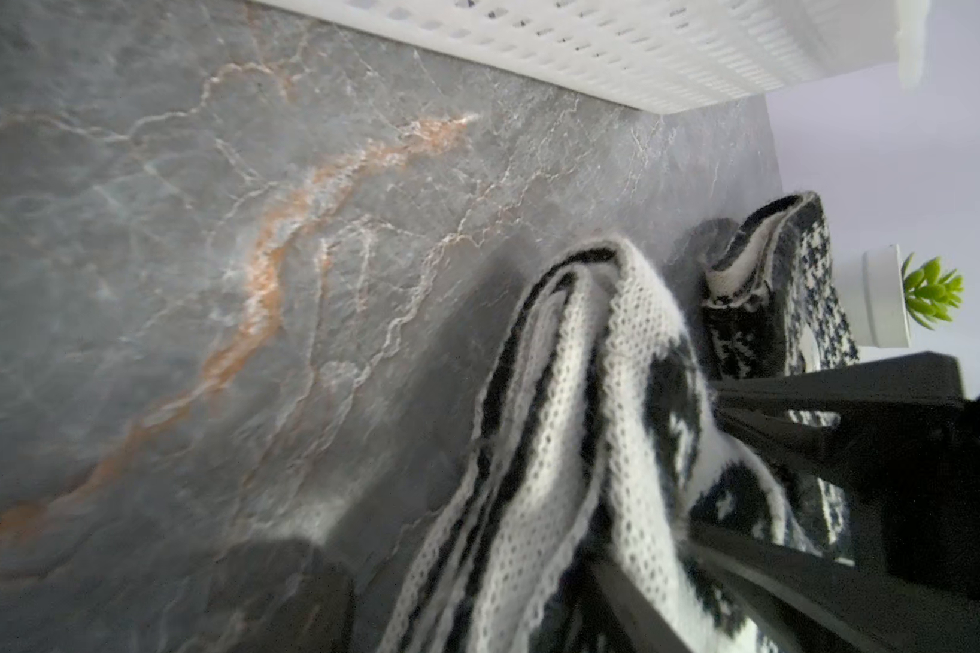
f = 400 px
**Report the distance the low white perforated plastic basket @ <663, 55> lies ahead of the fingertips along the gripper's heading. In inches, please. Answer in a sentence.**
Projected onto the approach axis, the distance from the fingertips to the low white perforated plastic basket @ <663, 55> comes to 5.2 inches.

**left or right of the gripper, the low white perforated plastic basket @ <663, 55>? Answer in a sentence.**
To reach the low white perforated plastic basket @ <663, 55>, the hand has to go right.

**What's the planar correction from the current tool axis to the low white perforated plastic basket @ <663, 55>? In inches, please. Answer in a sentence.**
The alignment correction needed for the low white perforated plastic basket @ <663, 55> in the end effector's frame is 3.2 inches to the right and 4.5 inches up.

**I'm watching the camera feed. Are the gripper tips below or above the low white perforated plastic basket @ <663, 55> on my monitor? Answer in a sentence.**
In the photo, the gripper tips are below the low white perforated plastic basket @ <663, 55>.

